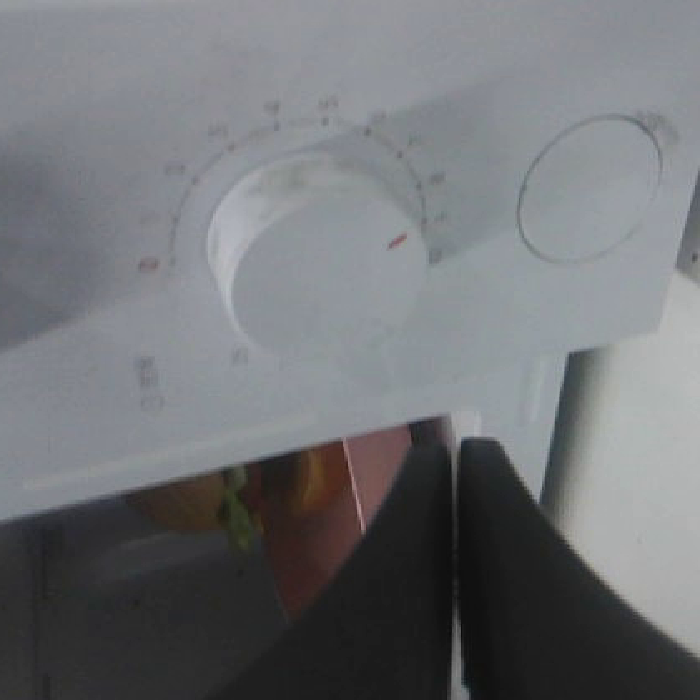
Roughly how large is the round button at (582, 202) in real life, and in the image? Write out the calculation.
Physical size: about 3.4 cm
Endpoints: (553, 261), (625, 117)
Size in the image = sqrt((625 - 553)^2 + (261 - 117)^2) = 161 px
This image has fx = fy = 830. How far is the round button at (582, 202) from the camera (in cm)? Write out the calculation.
Distance = focal length * physical size / size in the image = 830 * 3.4 / 161 = 17.5 cm
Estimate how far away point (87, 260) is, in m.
0.141
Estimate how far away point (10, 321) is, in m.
0.142
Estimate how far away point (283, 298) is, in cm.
14.2
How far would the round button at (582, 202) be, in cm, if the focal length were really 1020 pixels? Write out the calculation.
Distance = focal length * physical size / size in the image = 1020 * 3.4 / 161 = 21.5 cm
